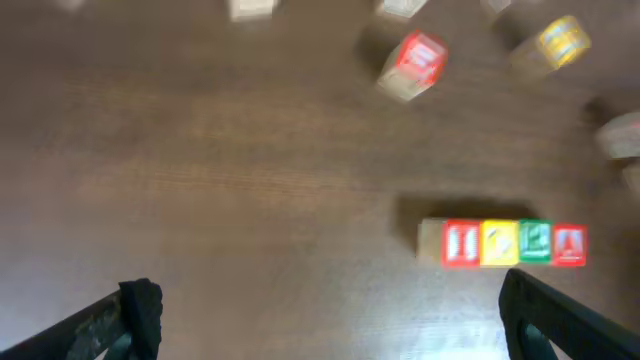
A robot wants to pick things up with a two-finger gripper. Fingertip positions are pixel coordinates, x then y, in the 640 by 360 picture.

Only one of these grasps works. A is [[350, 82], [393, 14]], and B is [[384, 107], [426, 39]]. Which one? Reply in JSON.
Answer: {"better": "B", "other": "misses"}

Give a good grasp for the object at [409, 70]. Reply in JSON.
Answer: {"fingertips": [[376, 52], [433, 90]]}

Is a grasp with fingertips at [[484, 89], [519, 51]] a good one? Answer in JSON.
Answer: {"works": false, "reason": "finger_hits_object"}

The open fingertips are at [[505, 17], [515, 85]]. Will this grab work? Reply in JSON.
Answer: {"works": false, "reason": "slips"}

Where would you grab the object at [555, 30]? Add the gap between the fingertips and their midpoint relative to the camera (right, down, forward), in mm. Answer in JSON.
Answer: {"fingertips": [[529, 22], [533, 88]], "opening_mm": 60, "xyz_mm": [181, -109, 277]}

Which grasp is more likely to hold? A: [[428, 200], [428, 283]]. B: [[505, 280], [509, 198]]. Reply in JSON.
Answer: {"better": "B", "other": "off_balance"}

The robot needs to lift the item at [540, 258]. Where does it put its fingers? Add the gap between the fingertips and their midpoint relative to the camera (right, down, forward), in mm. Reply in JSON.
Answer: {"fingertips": [[494, 206], [495, 273]], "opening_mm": 52, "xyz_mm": [135, 46, 251]}

